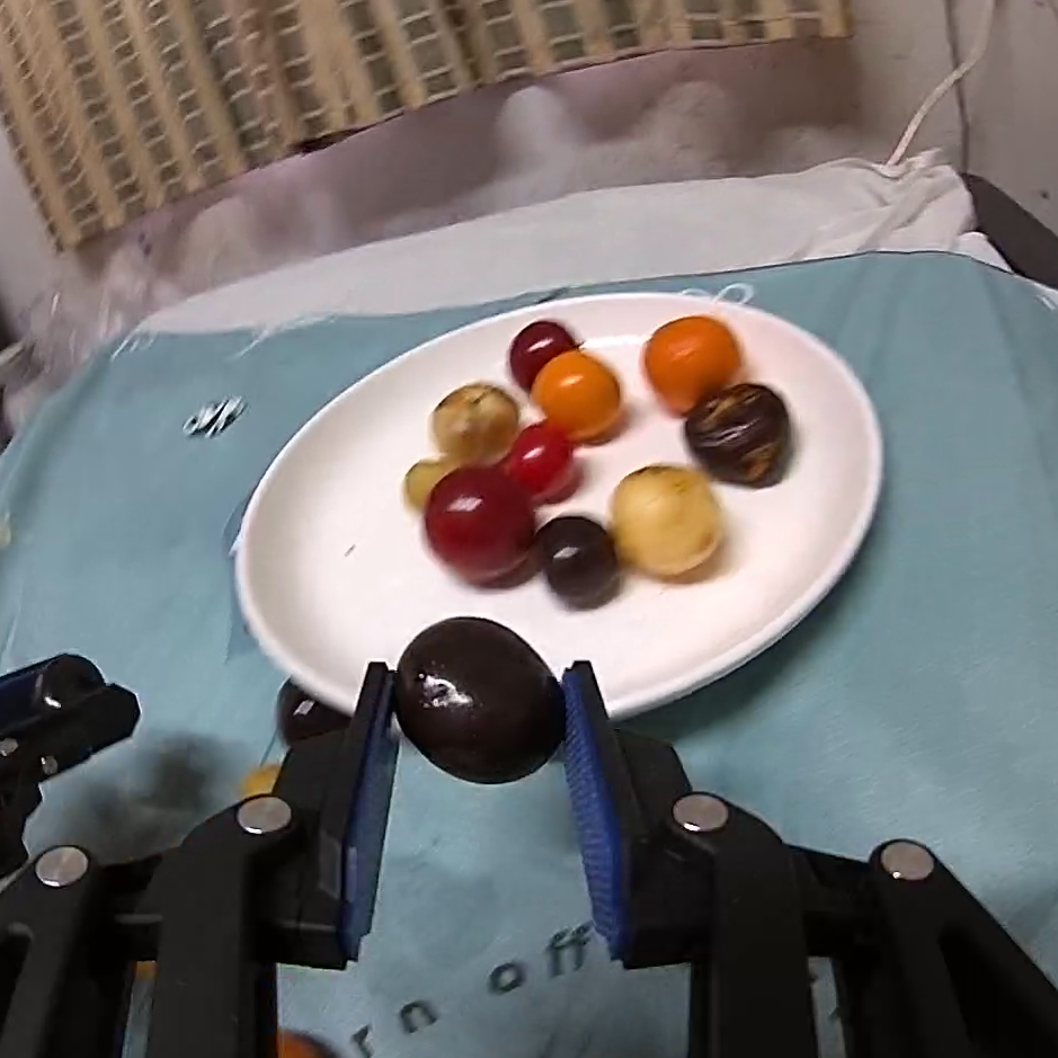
(1) With depth measured from the camera, does `depth(the orange seen at (691, 354)) > depth(the dark fruit seen at (478, 700))` hold?
Solution: yes
(2) If a tool must reach the orange seen at (691, 354) from the side facing the dark fruit seen at (478, 700), is that right or left, from the camera's view?
Solution: left
(3) Suppose a lens blur is added that grows stronger with distance from the camera. Which of the dark fruit seen at (478, 700) or the orange seen at (691, 354) would be less blurred?
Solution: the dark fruit
(4) If the orange seen at (691, 354) slid steadily rightward across the picture while the dark fruit seen at (478, 700) stayed put, would their side-to-side gap shrink at first?
Solution: no
(5) Sweeping upward from the bottom border of the picture, would the dark fruit seen at (478, 700) be reached after the orange seen at (691, 354)?
Solution: no
